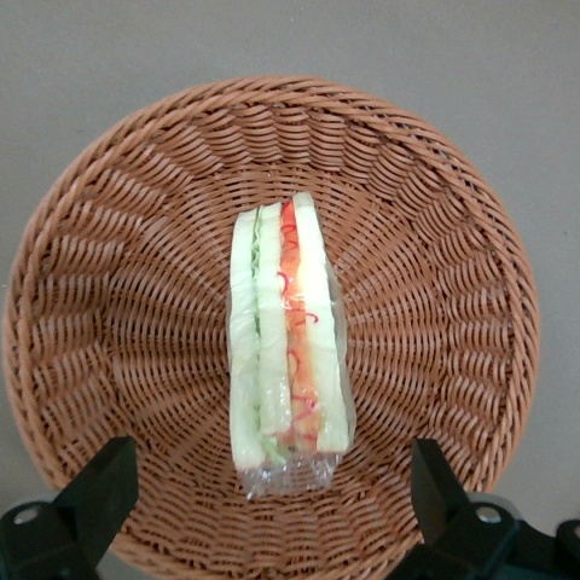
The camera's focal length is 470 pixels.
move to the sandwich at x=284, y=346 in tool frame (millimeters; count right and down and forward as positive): (+1, -26, +38)
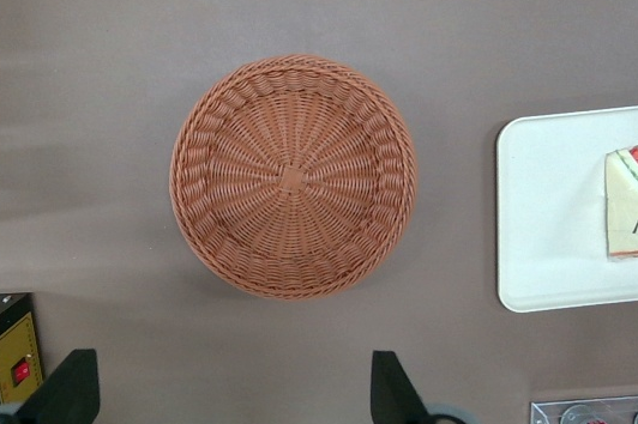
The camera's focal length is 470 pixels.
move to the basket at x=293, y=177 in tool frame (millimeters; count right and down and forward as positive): (+40, -19, +438)
